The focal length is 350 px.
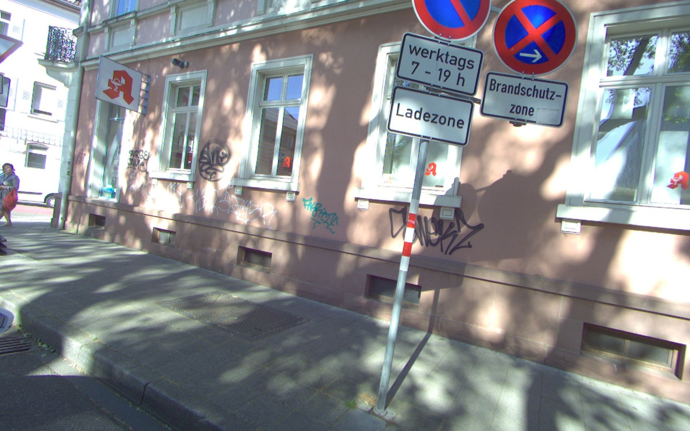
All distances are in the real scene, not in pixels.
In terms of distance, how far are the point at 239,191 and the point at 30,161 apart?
80.1 ft

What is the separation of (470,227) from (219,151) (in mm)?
4633

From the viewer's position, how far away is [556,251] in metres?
3.81

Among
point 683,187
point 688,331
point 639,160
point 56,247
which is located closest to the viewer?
point 688,331

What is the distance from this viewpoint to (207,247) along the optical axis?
6488 mm

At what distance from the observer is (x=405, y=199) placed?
4.62 m

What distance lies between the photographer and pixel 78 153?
9.31m

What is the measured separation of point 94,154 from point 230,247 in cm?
551

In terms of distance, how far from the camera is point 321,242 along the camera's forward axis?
5200 millimetres

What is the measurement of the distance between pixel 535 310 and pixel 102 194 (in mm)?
9992

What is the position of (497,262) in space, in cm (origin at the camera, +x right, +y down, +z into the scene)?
(174, 41, 410)

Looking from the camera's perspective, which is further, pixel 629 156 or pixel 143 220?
pixel 143 220

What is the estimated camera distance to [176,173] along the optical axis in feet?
24.3

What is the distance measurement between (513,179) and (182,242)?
5860 millimetres

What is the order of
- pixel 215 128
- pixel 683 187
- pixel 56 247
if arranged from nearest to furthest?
1. pixel 683 187
2. pixel 215 128
3. pixel 56 247

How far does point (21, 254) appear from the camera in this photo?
21.0 ft

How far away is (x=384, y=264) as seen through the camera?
15.4 feet

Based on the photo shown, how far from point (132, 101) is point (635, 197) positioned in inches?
351

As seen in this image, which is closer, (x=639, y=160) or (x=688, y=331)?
(x=688, y=331)

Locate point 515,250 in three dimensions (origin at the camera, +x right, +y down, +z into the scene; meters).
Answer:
(1.91, 0.28, 4.02)

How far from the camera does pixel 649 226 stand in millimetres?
3369

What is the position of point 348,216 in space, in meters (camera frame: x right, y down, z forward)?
(0.02, -0.13, 5.11)
